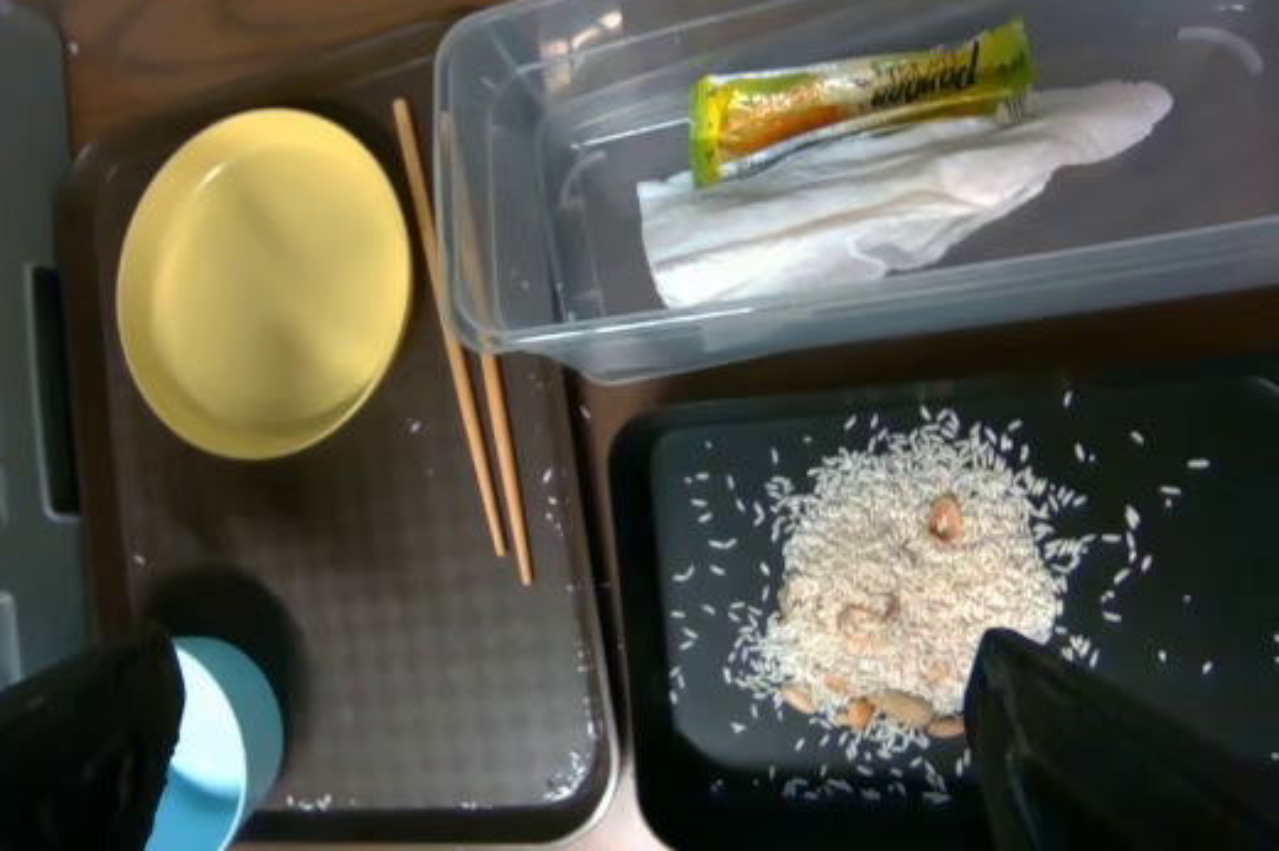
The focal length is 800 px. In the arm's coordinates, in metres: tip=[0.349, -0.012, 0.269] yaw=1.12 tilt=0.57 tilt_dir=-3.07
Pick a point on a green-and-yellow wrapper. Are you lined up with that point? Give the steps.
Green-and-yellow wrapper: at (763, 111)
Going straight down, the gripper lands at: (753, 519)
Offset right in the image ≈ 0.008 m
Offset up in the image ≈ 0.172 m
Image right, in the arm's axes = (cos(yaw), sin(yaw)) = (cos(1.12), sin(1.12)) = (0.436, 0.900)
Image up, in the arm's axes = (-sin(yaw), cos(yaw)) = (-0.900, 0.436)
Move = offset right · image right + offset up · image up = 0.008 · (0.436, 0.900) + 0.172 · (-0.900, 0.436) = (-0.151, 0.082) m
New position = tip + move = (0.349, -0.012) + (-0.151, 0.082) = (0.198, 0.070) m
Distance to move = √((-0.151)² + 0.082²) = 0.172 m
Lined up (within 0.02 m)? 0.172 ≥ 0.02, so no
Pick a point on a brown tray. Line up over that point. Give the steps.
Brown tray: at (311, 557)
Going straight down, the gripper lands at: (753, 519)
Offset right in the image ≈ -0.230 m
Offset up in the image ≈ -0.027 m
Image right, in the arm's axes = (cos(yaw), sin(yaw)) = (cos(1.12), sin(1.12)) = (0.436, 0.900)
Image up, in the arm's axes = (-sin(yaw), cos(yaw)) = (-0.900, 0.436)
Move = offset right · image right + offset up · image up = -0.230 · (0.436, 0.900) + (-0.027) · (-0.900, 0.436) = (-0.076, -0.219) m
New position = tip + move = (0.349, -0.012) + (-0.076, -0.219) = (0.273, -0.231) m
Distance to move = √((-0.076)² + (-0.219)²) = 0.232 m
Lined up before the move (within 0.02 m)? 0.232 ≥ 0.02, so no
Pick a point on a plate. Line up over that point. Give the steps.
Plate: at (266, 249)
Going straight down, the gripper lands at: (753, 519)
Offset right in the image ≈ -0.260 m
Offset up in the image ≈ 0.140 m
Image right, in the arm's axes = (cos(yaw), sin(yaw)) = (cos(1.12), sin(1.12)) = (0.436, 0.900)
Image up, in the arm's axes = (-sin(yaw), cos(yaw)) = (-0.900, 0.436)
Move = offset right · image right + offset up · image up = -0.260 · (0.436, 0.900) + 0.140 · (-0.900, 0.436) = (-0.239, -0.173) m
New position = tip + move = (0.349, -0.012) + (-0.239, -0.173) = (0.110, -0.185) m
Distance to move = √((-0.239)² + (-0.173)²) = 0.295 m
Lined up before the move (within 0.02 m)? 0.295 ≥ 0.02, so no
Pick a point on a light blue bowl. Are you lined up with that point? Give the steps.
Light blue bowl: at (222, 768)
Going straight down, the gripper lands at: (753, 519)
Offset right in the image ≈ -0.282 m
Offset up in the image ≈ -0.144 m
Image right, in the arm's axes = (cos(yaw), sin(yaw)) = (cos(1.12), sin(1.12)) = (0.436, 0.900)
Image up, in the arm's axes = (-sin(yaw), cos(yaw)) = (-0.900, 0.436)
Move = offset right · image right + offset up · image up = -0.282 · (0.436, 0.900) + (-0.144) · (-0.900, 0.436) = (0.007, -0.317) m
New position = tip + move = (0.349, -0.012) + (0.007, -0.317) = (0.356, -0.329) m
Distance to move = √(0.007² + (-0.317)²) = 0.317 m
Lined up (within 0.02 m)? 0.317 ≥ 0.02, so no
